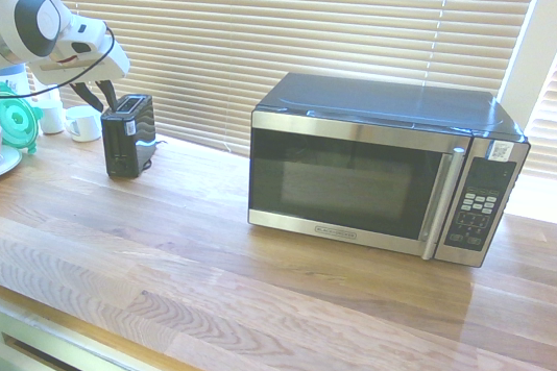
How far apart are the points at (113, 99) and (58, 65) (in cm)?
12.0
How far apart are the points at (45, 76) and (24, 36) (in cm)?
23.4
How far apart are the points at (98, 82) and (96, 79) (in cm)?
0.8
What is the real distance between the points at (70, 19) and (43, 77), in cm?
16.3
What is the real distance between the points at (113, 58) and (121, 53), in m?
0.03
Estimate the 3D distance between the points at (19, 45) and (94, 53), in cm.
15.1
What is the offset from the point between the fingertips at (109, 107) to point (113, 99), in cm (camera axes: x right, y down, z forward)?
2.1, -0.8, -4.1
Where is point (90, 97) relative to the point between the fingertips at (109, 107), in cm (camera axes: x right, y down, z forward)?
-2.9, -1.4, -3.4
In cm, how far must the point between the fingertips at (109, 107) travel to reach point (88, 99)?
4.8
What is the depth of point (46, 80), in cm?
83.4
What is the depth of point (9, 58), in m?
0.63
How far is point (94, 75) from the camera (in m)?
0.80
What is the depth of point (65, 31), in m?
0.71
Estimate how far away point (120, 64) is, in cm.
76.7
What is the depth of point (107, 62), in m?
0.76
